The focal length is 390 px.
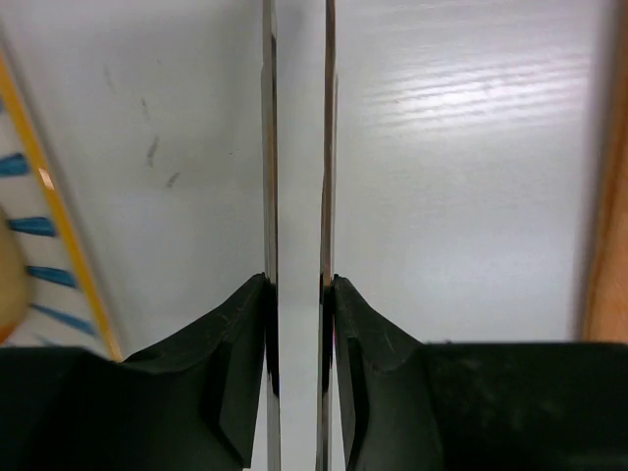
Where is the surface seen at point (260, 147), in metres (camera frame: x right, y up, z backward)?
(-0.028, 0.044, -0.191)

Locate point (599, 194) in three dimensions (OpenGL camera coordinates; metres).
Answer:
(0.140, 0.021, -0.189)

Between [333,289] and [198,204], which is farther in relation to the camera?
[198,204]

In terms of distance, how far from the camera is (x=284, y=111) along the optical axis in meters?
0.184

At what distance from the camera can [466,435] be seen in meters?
0.029

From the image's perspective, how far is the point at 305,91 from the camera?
18.0 centimetres

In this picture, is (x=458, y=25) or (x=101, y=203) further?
(x=101, y=203)

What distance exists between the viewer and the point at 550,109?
17.7 cm

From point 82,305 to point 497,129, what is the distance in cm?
24.8

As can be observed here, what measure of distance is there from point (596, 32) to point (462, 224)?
0.099 meters

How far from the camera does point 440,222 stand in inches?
7.88

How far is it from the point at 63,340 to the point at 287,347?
5.52 inches

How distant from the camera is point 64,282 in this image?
0.222m

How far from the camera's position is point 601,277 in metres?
0.200

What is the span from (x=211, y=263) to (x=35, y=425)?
0.190 meters

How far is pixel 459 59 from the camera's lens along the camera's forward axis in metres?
0.172

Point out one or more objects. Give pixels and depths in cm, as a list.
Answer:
- orange placemat (610, 196): 18.7 cm
